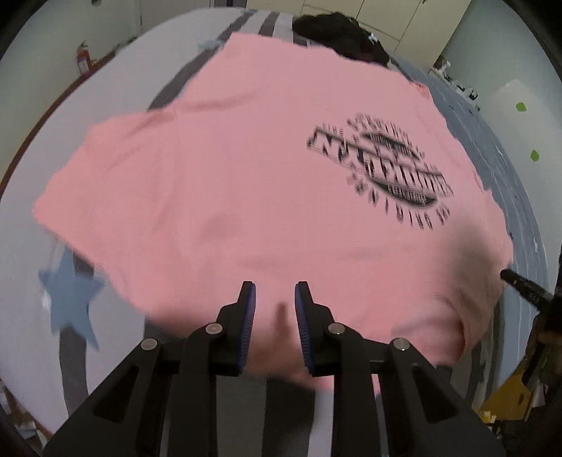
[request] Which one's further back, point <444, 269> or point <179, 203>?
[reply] Point <444, 269>
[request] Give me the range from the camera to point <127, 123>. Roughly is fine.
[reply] Roughly 199 mm
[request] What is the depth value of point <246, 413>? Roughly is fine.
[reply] Roughly 120 mm
